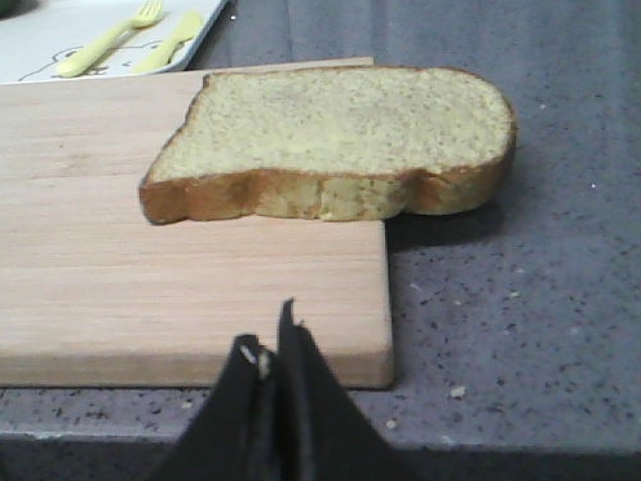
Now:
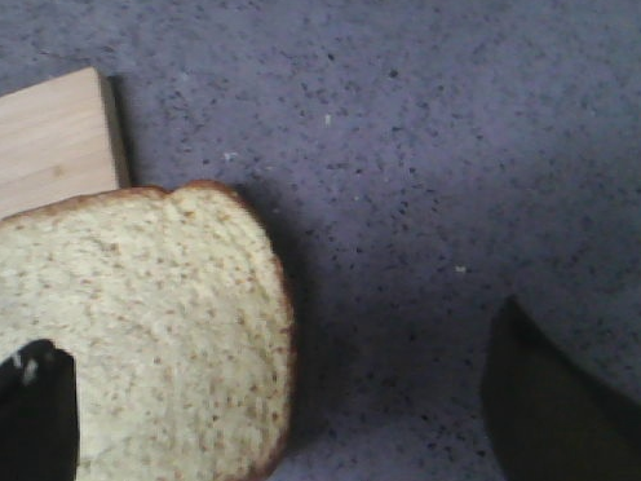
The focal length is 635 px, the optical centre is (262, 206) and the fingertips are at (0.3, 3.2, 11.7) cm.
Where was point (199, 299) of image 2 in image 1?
[438, 104]
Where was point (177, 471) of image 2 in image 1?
[404, 158]
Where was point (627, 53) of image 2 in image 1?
out of view
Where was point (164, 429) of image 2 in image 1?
[398, 142]
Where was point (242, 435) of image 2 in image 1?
[462, 153]
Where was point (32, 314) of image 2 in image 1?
[309, 98]
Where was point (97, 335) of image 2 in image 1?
[356, 107]
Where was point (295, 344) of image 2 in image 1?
[514, 128]
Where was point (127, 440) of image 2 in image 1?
[367, 142]
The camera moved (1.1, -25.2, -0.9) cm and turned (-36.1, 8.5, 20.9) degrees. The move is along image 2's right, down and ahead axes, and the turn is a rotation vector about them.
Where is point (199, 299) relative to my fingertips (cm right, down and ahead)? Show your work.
Same point in image 1: (438, 104)
Lens distortion: small
With the camera's turn undone = (438, 104) rotated by (36.1, -8.5, -20.9) degrees = (231, -484)
Shift in y = -484 − 299 = -783 px
Pixels from centre = -484 − 206 = -690 px
Depth = (focal length × move down − pixels from centre × move ahead) ÷ shift = (635 × (-25.2) − (-690) × (-0.9)) ÷ (-783) = (-16002 − 621) ÷ (-783) = -16623 ÷ (-783) = 21.2 cm
Right of the camera = (x − centre x) × depth ÷ focal length = (199 − 262) × 21.2 ÷ 635 = -2.1 cm
Down from the camera = (y − centre y) × depth ÷ focal length = (299 − 206) × 21.2 ÷ 635 = 3.1 cm
Offset = (right, down, depth) − fingertips = (-2.1, 3.1, 21.2) − (0.3, 3.2, 11.7) = (-2.4, -0.1, 9.5) cm
Between the fingers? no
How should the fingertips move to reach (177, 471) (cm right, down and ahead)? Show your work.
Same point in image 1: (404, 158)
Lens distortion: small
With the camera's turn undone = (404, 158) rotated by (36.1, -8.5, -20.9) degrees = (212, -369)
Shift in y = -369 − 471 = -840 px
Pixels from centre = -369 − 206 = -575 px
Depth = (focal length × move down − pixels from centre × move ahead) ÷ shift = (635 × (-25.2) − (-575) × (-0.9)) ÷ (-840) = (-16002 − 517.5) ÷ (-840) = -16519.5 ÷ (-840) = 19.7 cm
Right of the camera = (x − centre x) × depth ÷ focal length = (177 − 262) × 19.7 ÷ 635 = -2.6 cm
Down from the camera = (y − centre y) × depth ÷ focal length = (471 − 206) × 19.7 ÷ 635 = 8.2 cm
Offset = (right, down, depth) − fingertips = (-2.6, 8.2, 19.7) − (0.3, 3.2, 11.7) = (-2.9, 5.0, 8.0) cm
Between the fingers? no
